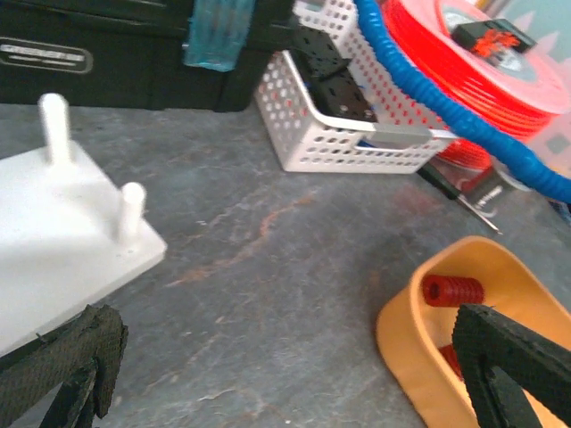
the orange tray near (413,329) forward distance from tips along the gripper's axis: 10.9 cm
the white basket near (314,142) fingertip range: 25.5 cm
the small red spring near (442,292) left/right from fingers: Right: 13.5 cm
the small red spring near (442,292) depth from viewpoint: 31.3 cm
gripper lateral delta to the orange tray near (413,329): Right: 8.1 cm
